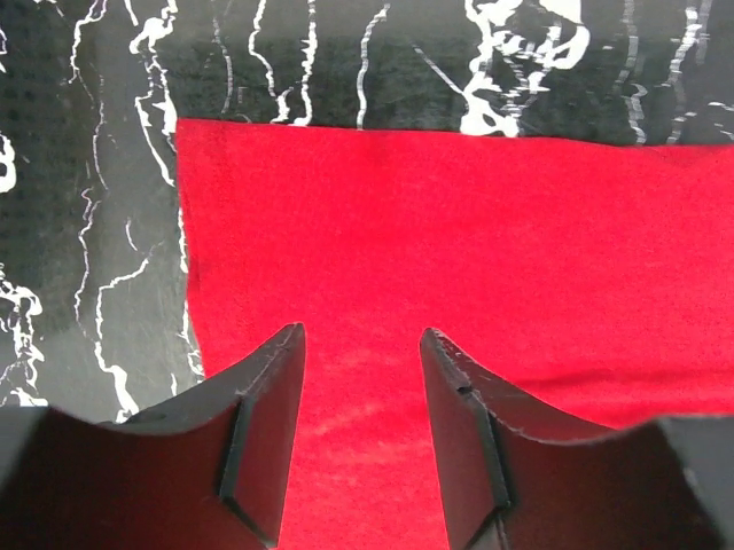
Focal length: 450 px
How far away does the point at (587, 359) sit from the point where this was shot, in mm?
roughly 255 mm
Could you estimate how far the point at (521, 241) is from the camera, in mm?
roughly 237 mm
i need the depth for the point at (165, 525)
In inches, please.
roughly 2.2 in
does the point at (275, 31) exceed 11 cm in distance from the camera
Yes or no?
yes
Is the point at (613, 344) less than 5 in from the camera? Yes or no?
no
